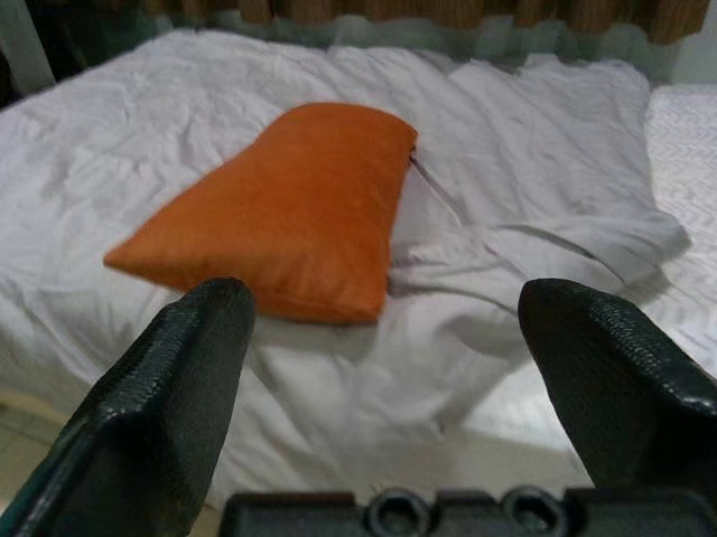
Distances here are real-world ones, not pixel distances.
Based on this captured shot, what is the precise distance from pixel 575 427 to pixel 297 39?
820 millimetres

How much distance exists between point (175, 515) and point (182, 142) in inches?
18.08

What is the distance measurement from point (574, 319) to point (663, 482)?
2.7cm

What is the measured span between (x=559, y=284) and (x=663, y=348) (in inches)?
1.05

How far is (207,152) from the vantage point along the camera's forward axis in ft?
1.482

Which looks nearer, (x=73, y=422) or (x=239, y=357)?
(x=73, y=422)

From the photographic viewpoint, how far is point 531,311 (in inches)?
3.86

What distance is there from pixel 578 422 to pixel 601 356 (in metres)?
0.015

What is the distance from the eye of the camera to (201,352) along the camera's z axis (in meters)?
0.070

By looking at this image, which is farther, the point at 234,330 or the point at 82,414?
the point at 234,330

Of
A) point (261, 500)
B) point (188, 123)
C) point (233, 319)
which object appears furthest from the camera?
point (188, 123)

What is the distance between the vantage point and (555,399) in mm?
88

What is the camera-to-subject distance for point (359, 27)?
0.756m

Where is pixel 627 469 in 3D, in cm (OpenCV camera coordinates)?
(3.9, 3.0, 6.6)

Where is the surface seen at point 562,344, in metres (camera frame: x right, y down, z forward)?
(0.037, 0.015, 0.083)

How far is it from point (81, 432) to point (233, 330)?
0.034 meters

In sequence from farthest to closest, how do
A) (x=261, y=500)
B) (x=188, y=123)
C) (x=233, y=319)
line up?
(x=188, y=123), (x=233, y=319), (x=261, y=500)

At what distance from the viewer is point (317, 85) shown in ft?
2.087

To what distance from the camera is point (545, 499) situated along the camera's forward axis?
53 mm

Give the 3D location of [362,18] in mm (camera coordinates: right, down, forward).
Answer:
(5, -406, 748)

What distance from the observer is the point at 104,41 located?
867mm

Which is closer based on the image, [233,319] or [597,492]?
[597,492]

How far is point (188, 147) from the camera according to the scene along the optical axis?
1.513 ft
